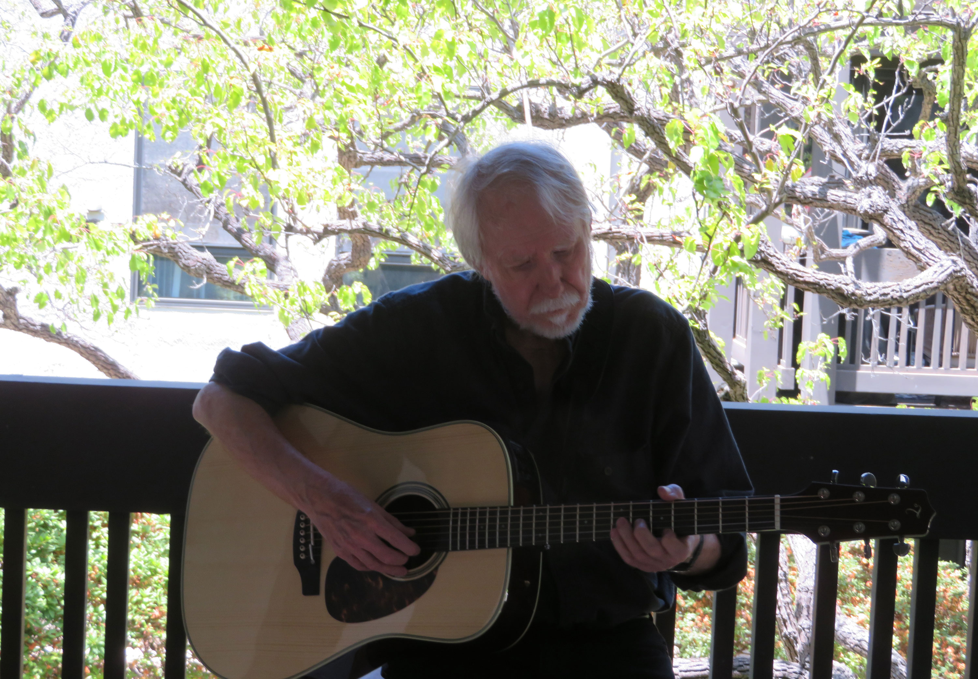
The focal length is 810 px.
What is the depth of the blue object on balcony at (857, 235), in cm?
568.4
